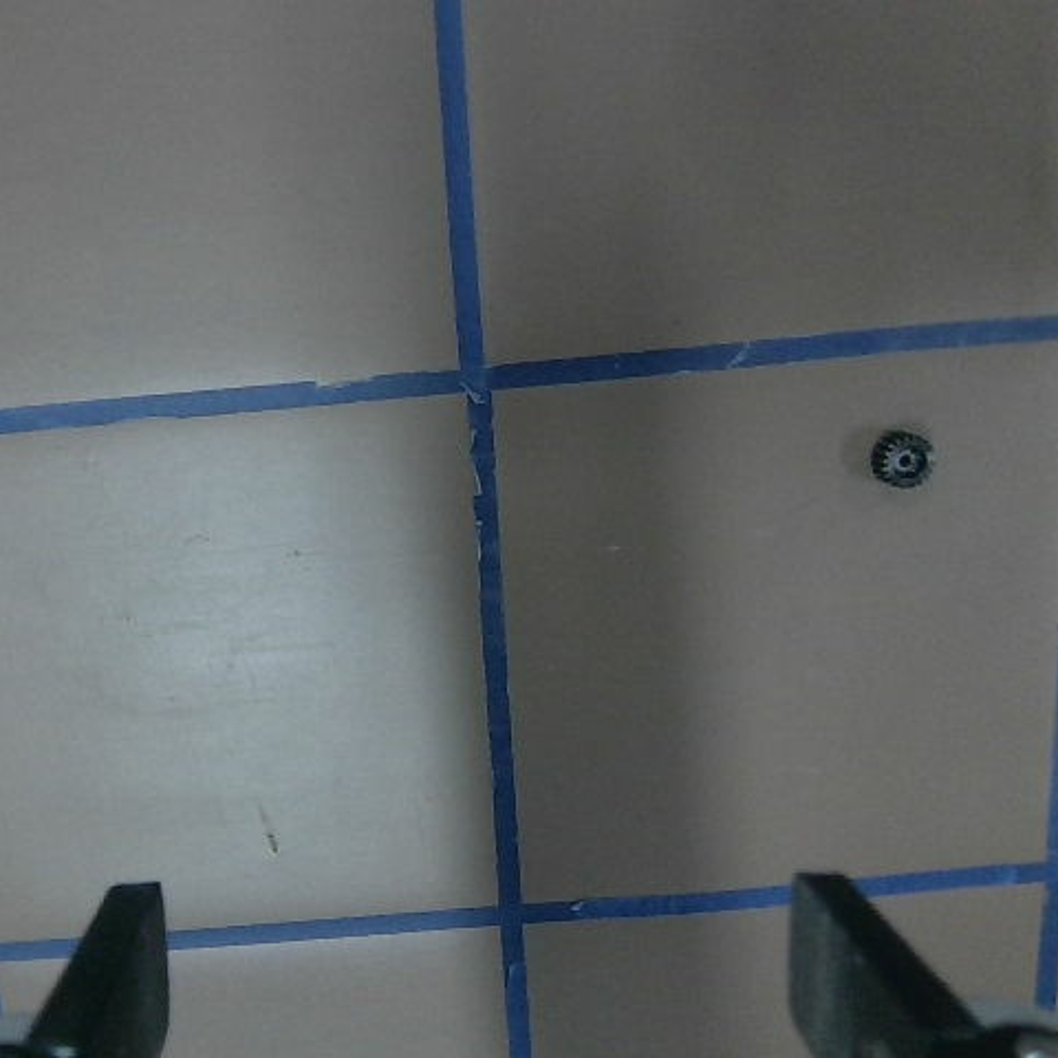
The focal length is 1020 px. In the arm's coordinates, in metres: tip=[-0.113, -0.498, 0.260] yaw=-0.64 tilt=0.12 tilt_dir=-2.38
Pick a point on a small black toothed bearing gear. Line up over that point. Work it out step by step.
Small black toothed bearing gear: pixel (902, 457)
Spot straight below the gripper: (434, 532)
Gap right in the picture ≈ 0.187 m
Gap up in the picture ≈ 0.029 m
Picture right, in the arm's axes = (cos(yaw), sin(yaw)) = (cos(-0.64), sin(-0.64)) = (0.802, -0.597)
Picture up, in the arm's axes = (-sin(yaw), cos(yaw)) = (0.597, 0.802)
Move = gap right × picture right + gap up × picture up = 0.187 × (0.802, -0.597) + 0.029 × (0.597, 0.802) = (0.167, -0.088) m
Target = tip + move = (-0.113, -0.498) + (0.167, -0.088) = (0.054, -0.586) m
Length of the move = √(0.167² + (-0.088)²) = 0.189 m
Lined up to begin with (within 0.02 m)? 0.189 ≥ 0.02, so no
